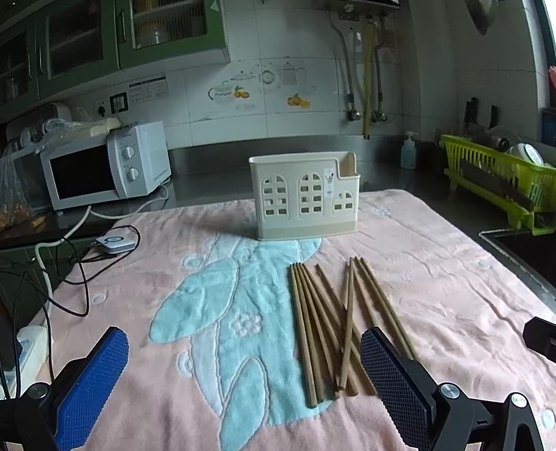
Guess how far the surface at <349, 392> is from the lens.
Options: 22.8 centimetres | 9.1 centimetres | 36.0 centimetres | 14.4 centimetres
22.8 centimetres
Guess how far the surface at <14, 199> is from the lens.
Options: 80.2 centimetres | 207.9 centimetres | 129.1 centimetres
80.2 centimetres
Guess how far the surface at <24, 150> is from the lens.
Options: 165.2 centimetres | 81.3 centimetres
81.3 centimetres
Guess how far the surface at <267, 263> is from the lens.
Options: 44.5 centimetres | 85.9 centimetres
44.5 centimetres
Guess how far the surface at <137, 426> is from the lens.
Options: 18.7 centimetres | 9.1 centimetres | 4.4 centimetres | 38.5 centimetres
18.7 centimetres
